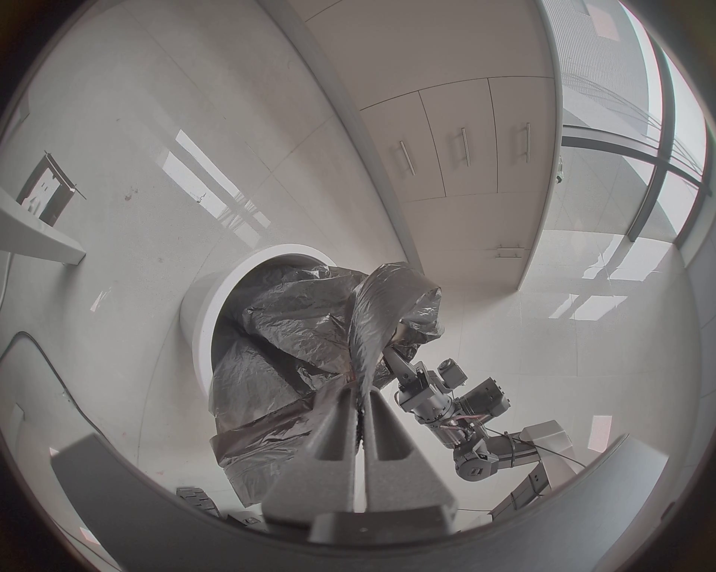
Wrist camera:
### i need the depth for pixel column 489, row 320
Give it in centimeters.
112.5 centimeters.

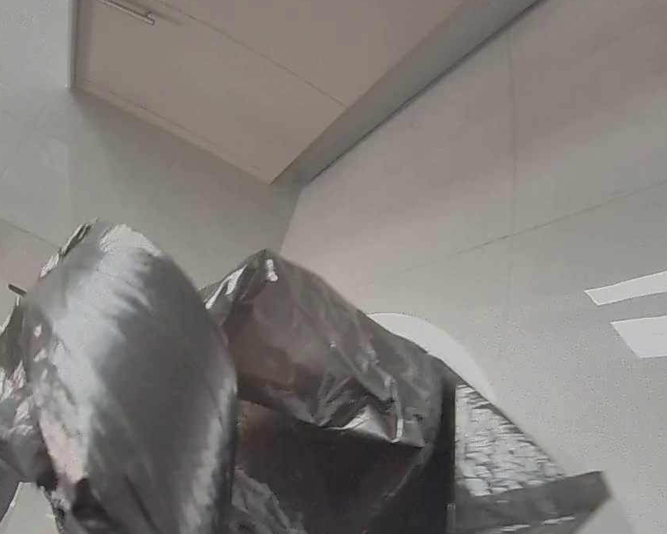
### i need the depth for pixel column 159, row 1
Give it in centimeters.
72.7 centimeters.

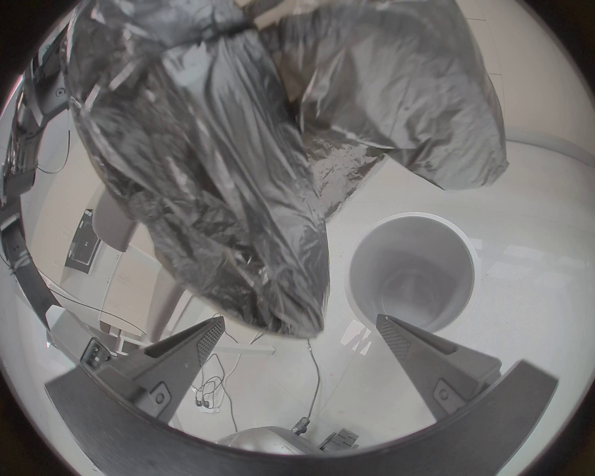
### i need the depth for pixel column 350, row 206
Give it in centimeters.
69.7 centimeters.

